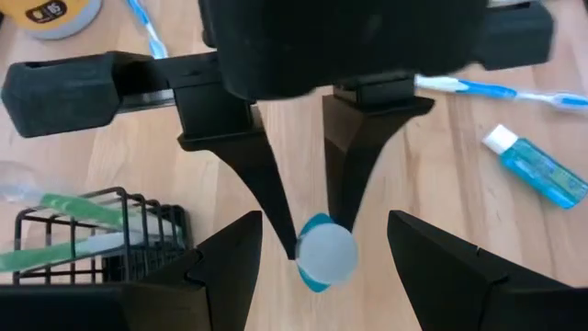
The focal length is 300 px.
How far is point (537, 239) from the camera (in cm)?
26.4
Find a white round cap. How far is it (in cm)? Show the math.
Location: (327, 246)
Edges: (327, 223), (327, 283)
Span in the image = 283 - 223 = 60 px
Actual span ≈ 2.1 cm
Depth = focal length × actual span / span in the image = 300 × 2.1 / 60 = 10.5 cm
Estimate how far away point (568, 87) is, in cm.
30.5
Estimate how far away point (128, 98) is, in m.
0.10
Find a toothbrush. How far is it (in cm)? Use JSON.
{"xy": [566, 101], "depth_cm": 28.7}
